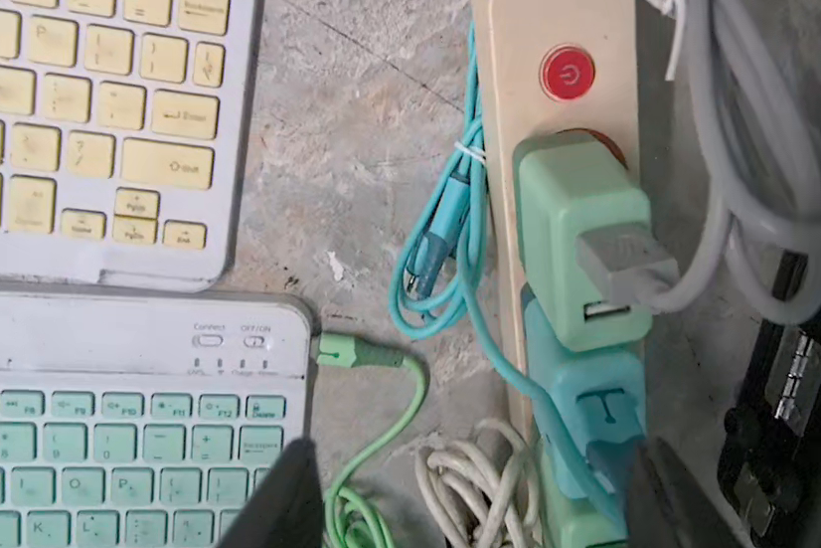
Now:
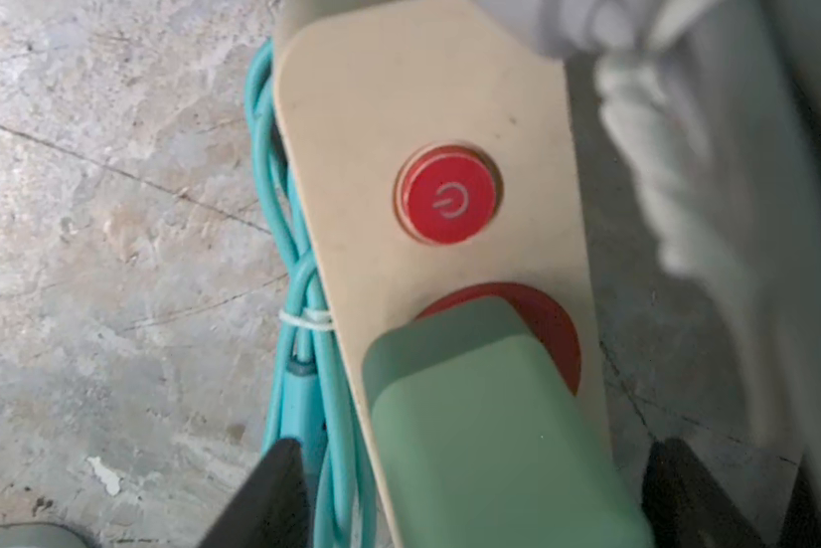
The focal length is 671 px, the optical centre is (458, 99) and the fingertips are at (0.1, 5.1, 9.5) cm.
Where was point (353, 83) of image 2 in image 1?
[531, 3]
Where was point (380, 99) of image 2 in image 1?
[542, 13]
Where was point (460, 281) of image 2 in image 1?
[567, 124]
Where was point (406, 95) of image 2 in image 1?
[555, 13]
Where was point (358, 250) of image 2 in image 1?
[518, 96]
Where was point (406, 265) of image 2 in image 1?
[541, 108]
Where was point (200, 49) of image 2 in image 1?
out of view
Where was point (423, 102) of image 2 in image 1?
[563, 18]
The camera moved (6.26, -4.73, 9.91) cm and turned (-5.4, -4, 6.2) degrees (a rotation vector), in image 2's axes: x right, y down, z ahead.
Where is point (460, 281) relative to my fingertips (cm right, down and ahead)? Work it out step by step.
Match in image 1: (567, 124)
Lens distortion: small
Without the rotation = (567, 124) rotated by (5.4, 4, -6.2) degrees = (615, 46)
Shift in y = 46 - 281 = -235 px
Pixels from centre = 46 - 99 = -53 px
Depth = (focal length · move down - pixels from centre · move ahead) / shift = (671 · (-4.73) - (-53) · 9.91) / (-235) = (-3173.83 - (-525.23)) / (-235) = -2648.6 / (-235) = 11.3 cm
Right of the camera ≈ 0.0 cm
Down from the camera ≈ 2.8 cm
Offset = (right, down, depth) - fingertips = (0.0, 2.8, 11.3) - (0.1, 5.1, 9.5) = (-0.1, -2.3, 1.8) cm
Between the fingers? no
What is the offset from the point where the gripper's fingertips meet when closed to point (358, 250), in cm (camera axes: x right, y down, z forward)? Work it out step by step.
Match in image 1: (518, 96)
Lens distortion: small
Without the rotation = (518, 96) rotated by (5.4, 4, -6.2) degrees = (562, 23)
Shift in y = 23 - 250 = -227 px
Pixels from centre = 23 - 99 = -76 px
Depth = (focal length · move down - pixels from centre · move ahead) / shift = (671 · (-4.73) - (-76) · 9.91) / (-227) = (-3173.83 - (-753.16)) / (-227) = -2420.67 / (-227) = 10.7 cm
Right of the camera ≈ -1.6 cm
Down from the camera ≈ 2.2 cm
Offset = (right, down, depth) - fingertips = (-1.6, 2.2, 10.7) - (0.1, 5.1, 9.5) = (-1.7, -2.9, 1.2) cm
Between the fingers? no
